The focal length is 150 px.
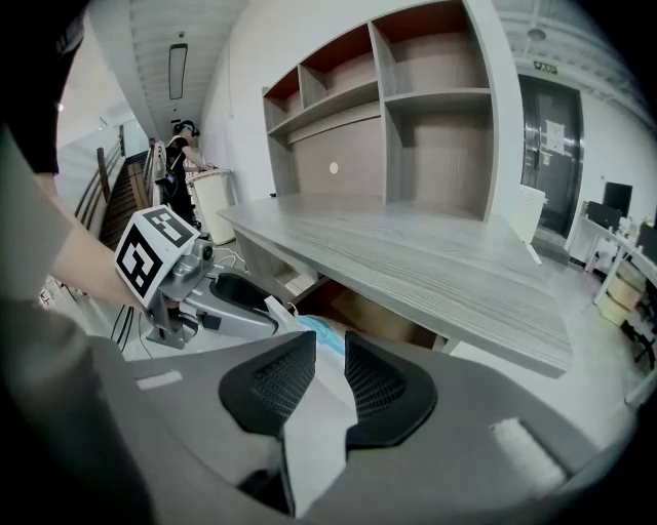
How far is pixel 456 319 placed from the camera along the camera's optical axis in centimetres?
8.0

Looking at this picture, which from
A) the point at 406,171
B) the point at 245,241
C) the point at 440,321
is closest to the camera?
the point at 440,321

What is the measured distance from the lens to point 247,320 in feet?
0.45

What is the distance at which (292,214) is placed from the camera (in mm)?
360

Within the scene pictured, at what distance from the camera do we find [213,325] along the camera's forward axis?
0.410 ft

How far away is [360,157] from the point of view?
1.662 feet

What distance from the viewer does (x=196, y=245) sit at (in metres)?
0.15

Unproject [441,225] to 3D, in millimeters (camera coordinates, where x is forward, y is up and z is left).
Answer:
(229, 56, -192)

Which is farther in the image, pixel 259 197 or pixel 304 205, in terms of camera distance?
pixel 259 197

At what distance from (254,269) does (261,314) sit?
72.0 cm

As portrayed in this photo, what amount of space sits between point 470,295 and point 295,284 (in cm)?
76.8

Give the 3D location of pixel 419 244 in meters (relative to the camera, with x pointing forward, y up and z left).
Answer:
(0.173, 0.016, -0.109)

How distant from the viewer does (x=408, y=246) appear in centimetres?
17.1

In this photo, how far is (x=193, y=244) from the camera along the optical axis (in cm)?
14.4

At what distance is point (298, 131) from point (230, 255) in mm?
1057

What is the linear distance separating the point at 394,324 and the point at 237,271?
24.9cm

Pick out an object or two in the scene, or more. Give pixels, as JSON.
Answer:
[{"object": "person", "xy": [186, 155]}]

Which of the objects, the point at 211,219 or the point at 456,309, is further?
the point at 211,219
